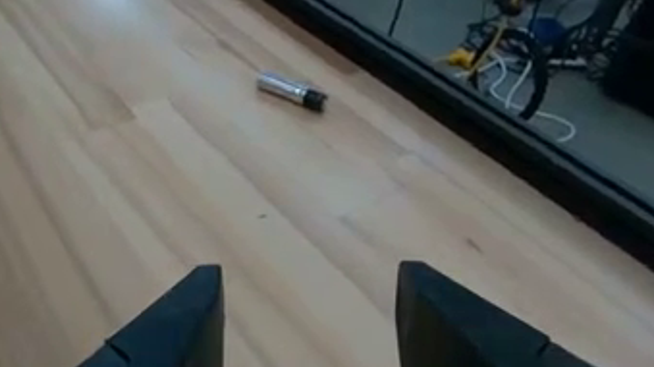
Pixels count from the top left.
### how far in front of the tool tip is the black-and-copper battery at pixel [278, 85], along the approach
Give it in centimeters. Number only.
27.1

